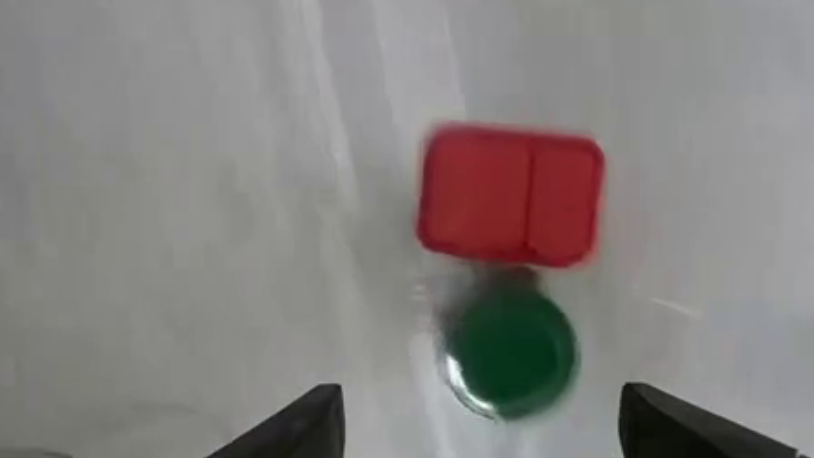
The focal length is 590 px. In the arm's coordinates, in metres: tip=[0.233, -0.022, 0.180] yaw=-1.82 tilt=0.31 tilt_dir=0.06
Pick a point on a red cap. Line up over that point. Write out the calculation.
Red cap: pixel (511, 197)
Spot straight below the gripper: (487, 347)
Gap right in the image ≈ 0.008 m
Gap up in the image ≈ 0.051 m
Image right, in the arm's axes = (cos(yaw), sin(yaw)) = (cos(-1.82), sin(-1.82)) = (-0.247, -0.969)
Image up, in the arm's axes = (-sin(yaw), cos(yaw)) = (0.969, -0.247)
Move = gap right × image right + gap up × image up = 0.008 × (-0.247, -0.969) + 0.051 × (0.969, -0.247) = (0.047, -0.020) m
Goal = tip + move = (0.233, -0.022) + (0.047, -0.020) = (0.280, -0.042) m
Distance to move = √(0.047² + (-0.020)²) = 0.051 m
Lined up before moving (within 0.02 m)? 0.051 ≥ 0.02, so no
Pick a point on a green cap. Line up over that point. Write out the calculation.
Green cap: pixel (511, 349)
Spot straight below the gripper: (487, 347)
Gap right in the image ≈ 0.008 m
Gap up in the image ≈ -0.001 m
Image right, in the arm's axes = (cos(yaw), sin(yaw)) = (cos(-1.82), sin(-1.82)) = (-0.247, -0.969)
Image up, in the arm's axes = (-sin(yaw), cos(yaw)) = (0.969, -0.247)
Move = gap right × image right + gap up × image up = 0.008 × (-0.247, -0.969) + (-0.001) × (0.969, -0.247) = (-0.003, -0.008) m
Goal = tip + move = (0.233, -0.022) + (-0.003, -0.008) = (0.230, -0.030) m
Distance to move = √((-0.003)² + (-0.008)²) = 0.009 m
Lined up before moving (within 0.02 m)? 0.009 < 0.02, so yes
